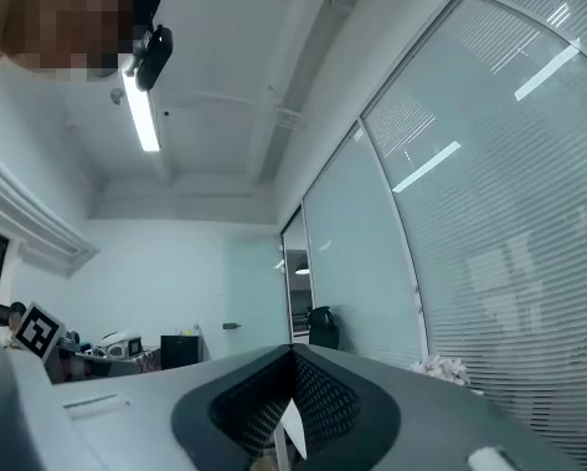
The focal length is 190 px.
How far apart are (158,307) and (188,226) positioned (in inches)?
47.63

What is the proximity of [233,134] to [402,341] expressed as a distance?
3.053 m

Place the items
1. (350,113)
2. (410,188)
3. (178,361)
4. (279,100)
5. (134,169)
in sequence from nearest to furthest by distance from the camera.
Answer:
(410,188) < (350,113) < (178,361) < (279,100) < (134,169)

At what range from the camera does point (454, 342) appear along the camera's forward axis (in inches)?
21.59

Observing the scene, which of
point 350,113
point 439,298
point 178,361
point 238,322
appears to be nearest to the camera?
point 439,298

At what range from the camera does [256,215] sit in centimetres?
304.2

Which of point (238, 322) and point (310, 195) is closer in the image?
point (310, 195)

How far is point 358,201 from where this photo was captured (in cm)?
125.8

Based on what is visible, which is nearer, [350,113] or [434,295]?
[434,295]

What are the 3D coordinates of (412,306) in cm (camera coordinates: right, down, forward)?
(59.1, 34.1, 78.9)

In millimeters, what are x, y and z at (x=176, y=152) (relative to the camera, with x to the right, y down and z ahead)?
(-1809, -1327, 2564)

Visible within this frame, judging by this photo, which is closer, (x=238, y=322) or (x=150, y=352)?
(x=150, y=352)

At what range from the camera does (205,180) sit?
9.934ft

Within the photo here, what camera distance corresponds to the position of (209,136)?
8.120 ft

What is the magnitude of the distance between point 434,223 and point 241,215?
267.9cm

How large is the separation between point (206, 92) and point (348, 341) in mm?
2689

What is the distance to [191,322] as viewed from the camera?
2.071 metres

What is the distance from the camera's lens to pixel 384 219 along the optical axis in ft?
3.375

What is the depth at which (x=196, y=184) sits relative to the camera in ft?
9.660

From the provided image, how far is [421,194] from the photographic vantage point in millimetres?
797

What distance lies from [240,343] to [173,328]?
890 millimetres

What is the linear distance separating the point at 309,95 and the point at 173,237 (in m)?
2.653

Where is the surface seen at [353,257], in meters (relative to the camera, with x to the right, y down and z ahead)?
(0.420, 0.154, 1.272)
